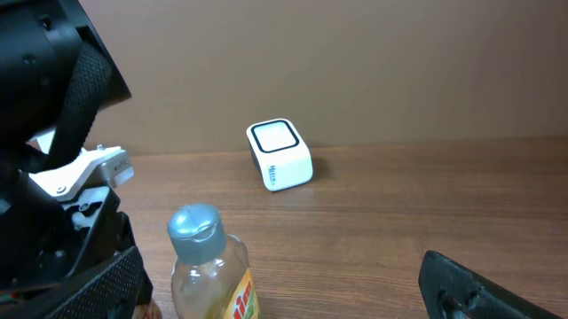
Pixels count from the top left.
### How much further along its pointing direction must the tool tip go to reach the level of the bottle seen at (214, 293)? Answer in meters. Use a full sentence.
In the pointing direction, the distance still to close between the jaws and the bottle seen at (214, 293) is 0.053 m.

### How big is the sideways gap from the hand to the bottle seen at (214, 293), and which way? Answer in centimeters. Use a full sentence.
To line the gripper up with the bottle seen at (214, 293), it needs to move 4.1 cm left.

